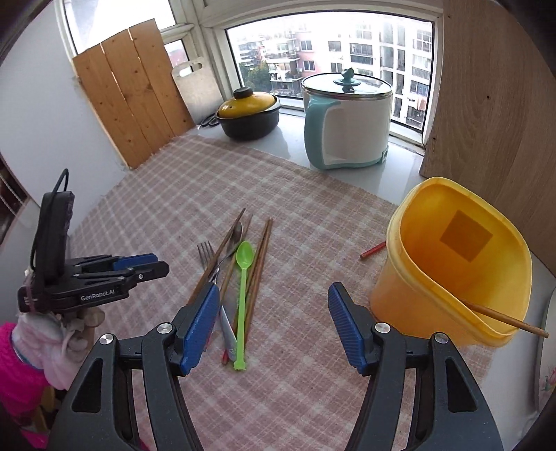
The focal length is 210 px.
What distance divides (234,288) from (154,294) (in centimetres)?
13.8

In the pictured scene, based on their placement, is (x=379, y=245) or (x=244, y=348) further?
(x=379, y=245)

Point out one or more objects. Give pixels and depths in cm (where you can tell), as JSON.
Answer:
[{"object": "green spoon", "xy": [243, 264], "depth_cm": 28.6}, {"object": "yellow container", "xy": [448, 260], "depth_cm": 18.6}, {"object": "floral cooker", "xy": [549, 347]}]

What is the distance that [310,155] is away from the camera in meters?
0.337

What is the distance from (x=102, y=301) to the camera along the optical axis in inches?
5.03

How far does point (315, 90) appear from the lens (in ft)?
0.921

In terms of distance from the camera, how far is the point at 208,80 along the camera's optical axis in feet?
1.909

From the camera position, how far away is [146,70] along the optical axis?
1.337 ft

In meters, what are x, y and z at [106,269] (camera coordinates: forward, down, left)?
(0.196, 0.047, 0.202)

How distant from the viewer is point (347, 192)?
33.7 cm

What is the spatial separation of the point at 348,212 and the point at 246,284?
185 mm

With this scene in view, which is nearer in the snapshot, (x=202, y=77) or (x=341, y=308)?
(x=341, y=308)

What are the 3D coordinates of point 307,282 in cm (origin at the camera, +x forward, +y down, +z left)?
(26.3, 6.6, -4.2)

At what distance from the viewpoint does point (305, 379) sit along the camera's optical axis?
19.2 centimetres

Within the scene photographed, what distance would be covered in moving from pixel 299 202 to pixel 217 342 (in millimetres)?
243

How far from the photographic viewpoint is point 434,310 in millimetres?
107

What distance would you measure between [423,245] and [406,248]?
0.022 meters
